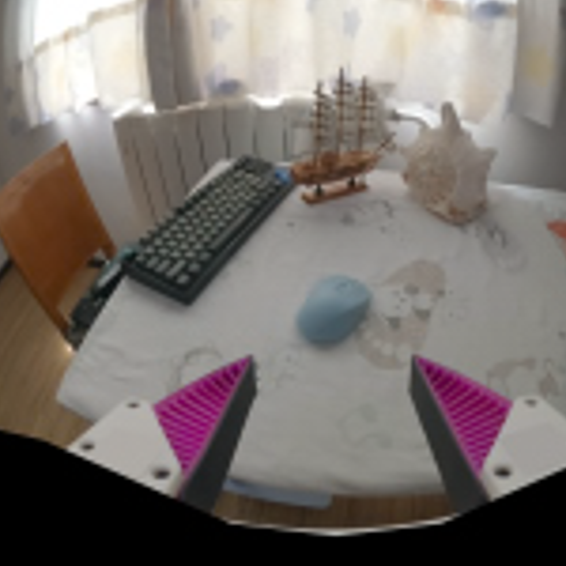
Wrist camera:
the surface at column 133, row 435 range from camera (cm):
9
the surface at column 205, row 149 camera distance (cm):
87
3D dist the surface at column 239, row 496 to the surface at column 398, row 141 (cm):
116
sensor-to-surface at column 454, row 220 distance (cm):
50
